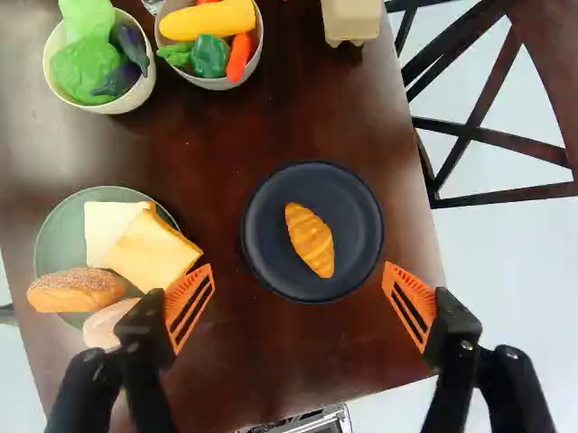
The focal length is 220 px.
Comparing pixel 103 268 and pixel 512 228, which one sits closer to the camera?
pixel 103 268

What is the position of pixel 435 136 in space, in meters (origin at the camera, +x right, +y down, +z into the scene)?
(0.764, -0.491, 1.175)

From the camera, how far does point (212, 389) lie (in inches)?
15.41

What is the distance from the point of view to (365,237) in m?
0.403

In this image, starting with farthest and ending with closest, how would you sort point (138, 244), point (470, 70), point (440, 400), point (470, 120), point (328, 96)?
point (470, 70) → point (470, 120) → point (328, 96) → point (138, 244) → point (440, 400)

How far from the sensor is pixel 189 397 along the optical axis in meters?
0.388

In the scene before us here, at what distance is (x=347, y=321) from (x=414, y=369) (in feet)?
0.553

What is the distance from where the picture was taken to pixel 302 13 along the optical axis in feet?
1.307

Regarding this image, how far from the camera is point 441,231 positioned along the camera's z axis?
1.184m

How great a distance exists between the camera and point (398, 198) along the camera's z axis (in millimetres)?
414

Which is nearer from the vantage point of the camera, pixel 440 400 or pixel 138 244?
pixel 440 400

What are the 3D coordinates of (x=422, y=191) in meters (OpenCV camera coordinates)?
(0.243, -0.066, 0.417)

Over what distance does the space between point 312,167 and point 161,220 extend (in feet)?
0.885

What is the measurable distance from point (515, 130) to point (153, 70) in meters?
1.764

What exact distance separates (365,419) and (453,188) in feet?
4.464

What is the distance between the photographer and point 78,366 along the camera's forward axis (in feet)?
0.308

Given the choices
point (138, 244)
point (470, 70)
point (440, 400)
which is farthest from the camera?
point (470, 70)

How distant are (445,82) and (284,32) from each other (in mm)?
1235

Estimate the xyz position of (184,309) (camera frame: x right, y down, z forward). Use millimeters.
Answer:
(-71, 53, 135)

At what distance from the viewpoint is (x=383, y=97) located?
0.410 m

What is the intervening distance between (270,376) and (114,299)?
301mm

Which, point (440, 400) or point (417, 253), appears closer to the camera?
point (440, 400)

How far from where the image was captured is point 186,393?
15.27 inches
